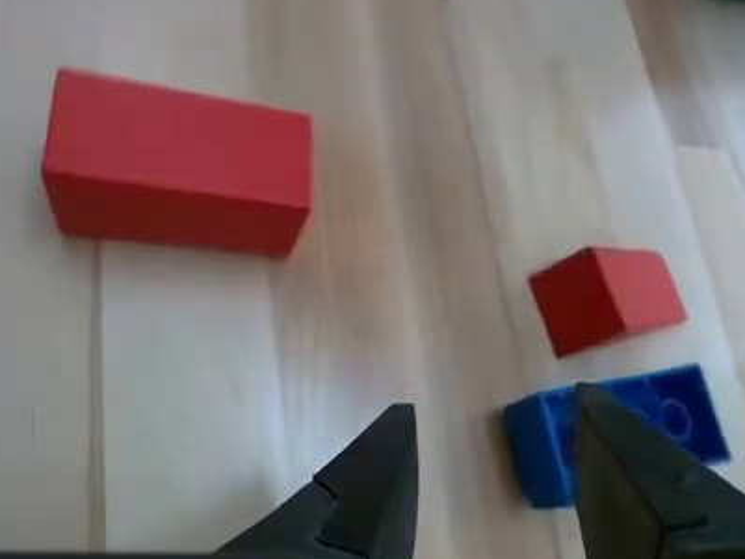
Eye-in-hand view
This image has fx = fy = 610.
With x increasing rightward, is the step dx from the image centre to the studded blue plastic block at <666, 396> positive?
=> yes
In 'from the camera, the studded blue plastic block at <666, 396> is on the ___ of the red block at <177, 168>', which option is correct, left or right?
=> right
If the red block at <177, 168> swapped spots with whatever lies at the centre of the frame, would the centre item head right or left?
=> left
